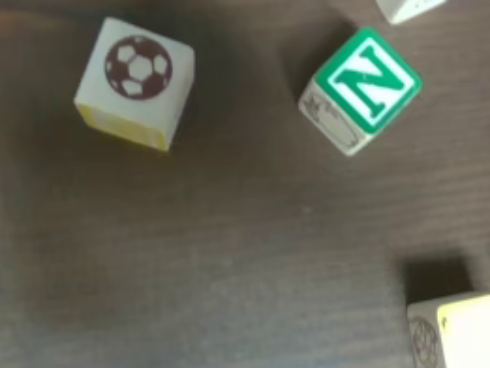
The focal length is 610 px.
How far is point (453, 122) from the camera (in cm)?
24.5
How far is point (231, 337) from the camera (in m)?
0.222
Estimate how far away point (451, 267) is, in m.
0.239
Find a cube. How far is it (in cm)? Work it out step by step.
Position in the image: (136, 83)
Endpoints: (117, 136), (154, 34)
Size in pixels = √((154 - 117)² + (136 - 34)²) = 109 px
True size ≈ 3.7 cm
Depth = focal length × true size / size in pixels = 610 × 3.7 / 109 = 20.7 cm
